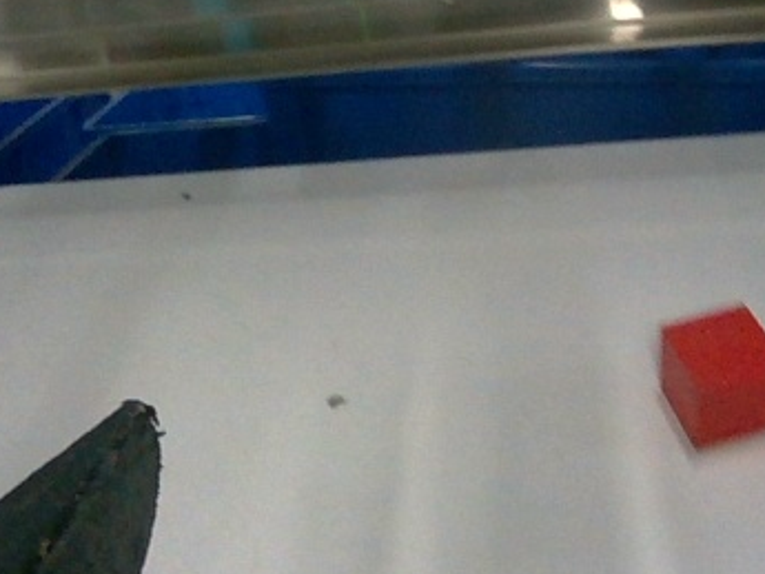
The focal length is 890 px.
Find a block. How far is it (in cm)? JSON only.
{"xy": [726, 375], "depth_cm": 31.9}
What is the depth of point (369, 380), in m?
0.386
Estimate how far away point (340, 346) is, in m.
0.404
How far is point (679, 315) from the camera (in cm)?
38.9
